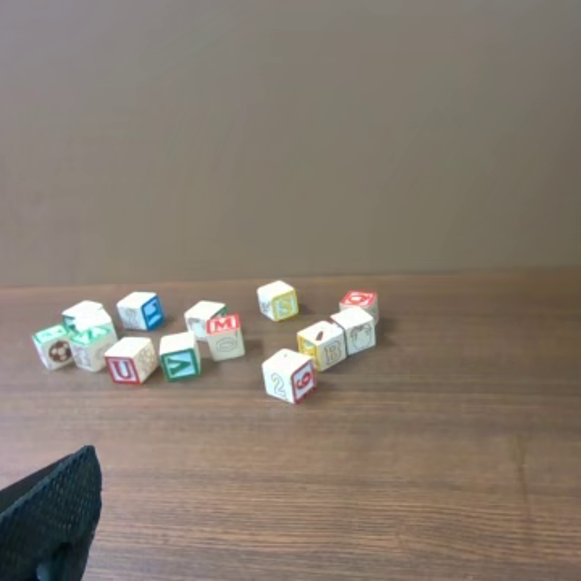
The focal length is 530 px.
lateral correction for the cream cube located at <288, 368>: left
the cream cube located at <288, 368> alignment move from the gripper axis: 5.3 centimetres left, then 15.8 centimetres down
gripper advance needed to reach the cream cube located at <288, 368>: 27.9 centimetres
